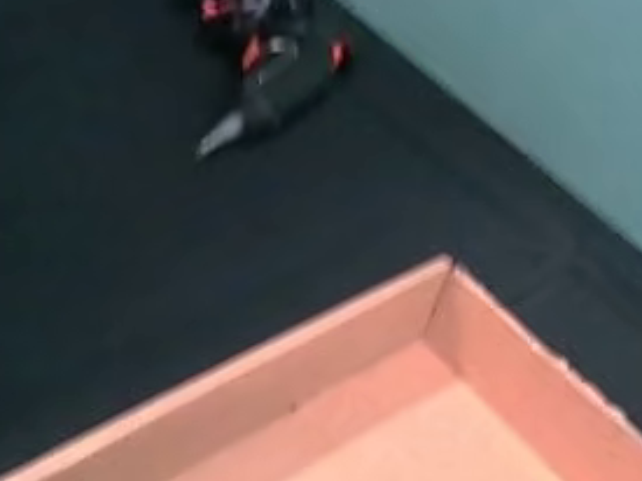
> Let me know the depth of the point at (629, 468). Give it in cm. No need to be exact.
30
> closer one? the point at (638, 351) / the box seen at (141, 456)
box seen at (141, 456)
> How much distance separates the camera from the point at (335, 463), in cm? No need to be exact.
31
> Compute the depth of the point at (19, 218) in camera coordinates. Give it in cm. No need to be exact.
36
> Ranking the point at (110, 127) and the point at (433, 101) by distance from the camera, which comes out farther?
point at (433, 101)
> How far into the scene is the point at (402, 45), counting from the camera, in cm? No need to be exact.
91
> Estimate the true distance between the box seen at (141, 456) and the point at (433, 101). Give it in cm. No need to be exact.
27
